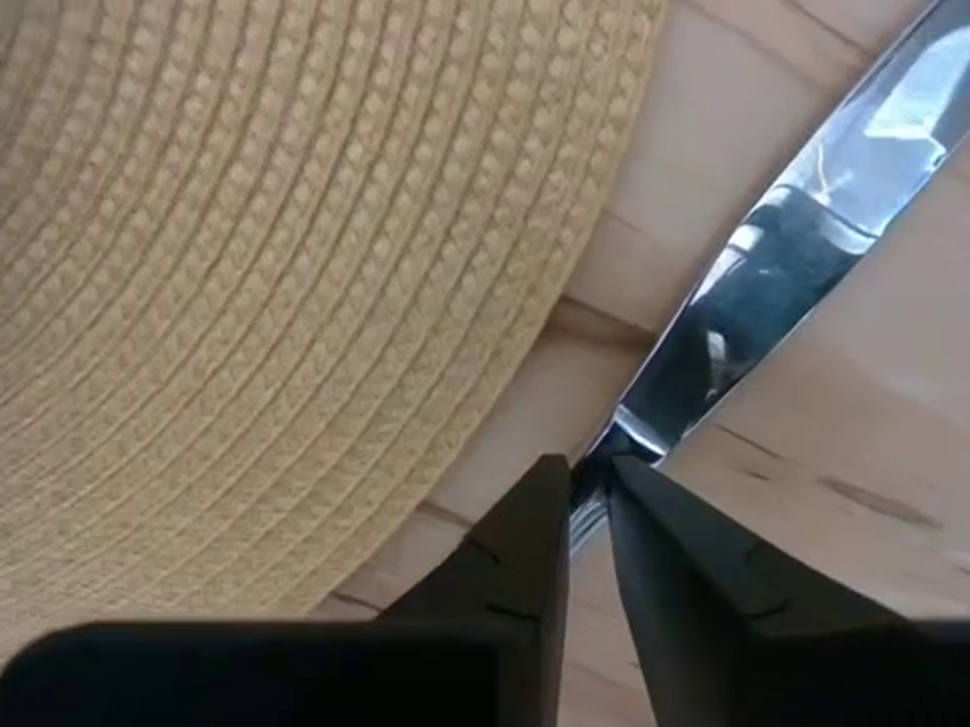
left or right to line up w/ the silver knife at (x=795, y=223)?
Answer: right
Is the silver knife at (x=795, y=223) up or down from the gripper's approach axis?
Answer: up
